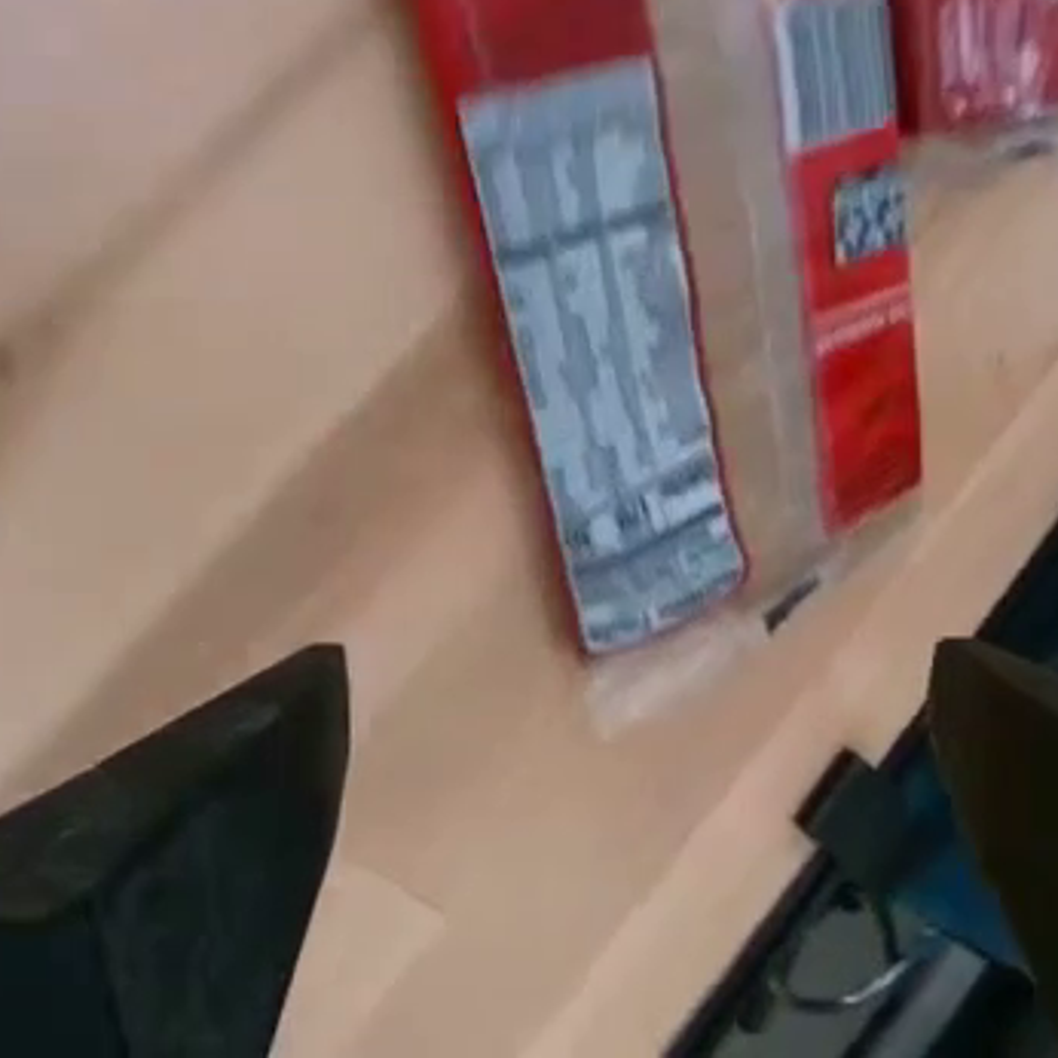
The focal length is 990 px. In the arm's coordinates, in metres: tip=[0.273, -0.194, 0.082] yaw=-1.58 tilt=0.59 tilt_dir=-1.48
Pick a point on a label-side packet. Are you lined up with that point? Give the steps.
Label-side packet: pixel (619, 325)
Where the gripper would land: (345, 513)
Error right in the image ~ 0.050 m
Error up in the image ~ 0.030 m
Image right, in the arm's axes = (cos(yaw), sin(yaw)) = (cos(-1.58), sin(-1.58)) = (-0.009, -1.000)
Image up, in the arm's axes = (-sin(yaw), cos(yaw)) = (1.000, -0.009)
Move = error right * image right + error up * image up = 0.050 * (-0.009, -1.000) + 0.030 * (1.000, -0.009) = (0.030, -0.050) m
Target = tip + move = (0.273, -0.194) + (0.030, -0.050) = (0.303, -0.244) m
Length of the move = sqrt(0.030**2 + (-0.050)**2) = 0.058 m
Lined up (within 0.02 m)? 0.058 >= 0.02, so no
